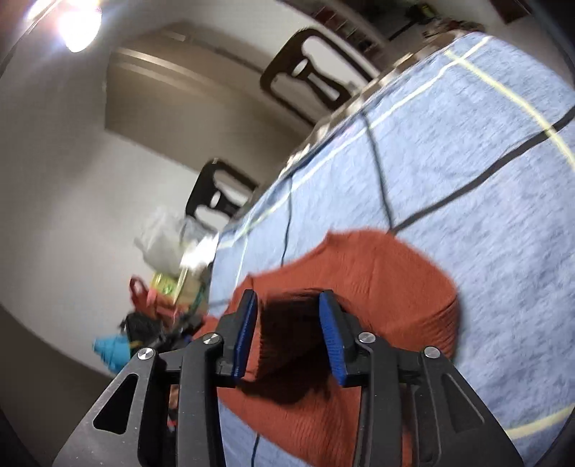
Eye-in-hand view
**Question:** Less than 20in from the camera: is that where the surface at 114,258 is? Yes or no?
**Answer:** no

**Question:** I'm checking: the surface at 278,273 further than 20in from the camera? Yes or no?
**Answer:** no

**Question:** Where along the depth axis is the surface at 422,271, counting from the camera?
**Answer:** 4.9in

**Question:** How far would I have to move to get from the surface at 278,273 to the surface at 422,271 in a straight line?
**Answer:** 7.3in

**Question:** Distance between the surface at 116,141 and the surface at 376,214 please
**Answer:** 62.2in

